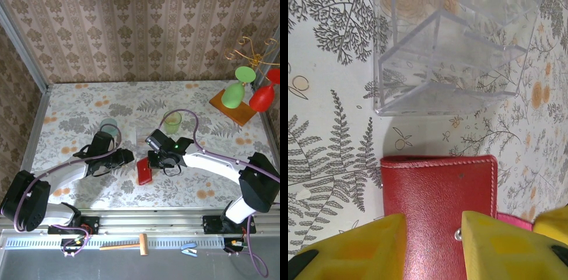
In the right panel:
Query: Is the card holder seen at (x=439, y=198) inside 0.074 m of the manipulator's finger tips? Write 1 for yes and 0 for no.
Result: 1
